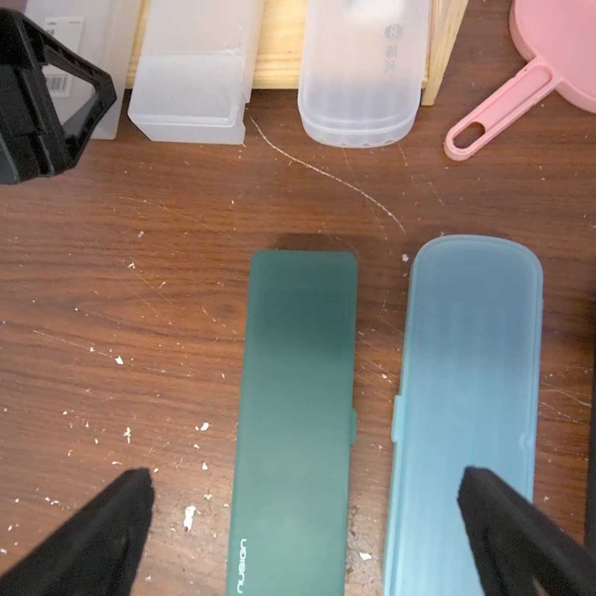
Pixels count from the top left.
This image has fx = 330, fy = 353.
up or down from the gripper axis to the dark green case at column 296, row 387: down
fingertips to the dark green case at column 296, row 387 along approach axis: 104 millimetres
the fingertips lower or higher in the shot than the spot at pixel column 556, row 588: higher
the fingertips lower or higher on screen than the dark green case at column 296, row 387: lower
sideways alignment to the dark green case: right 3 millimetres
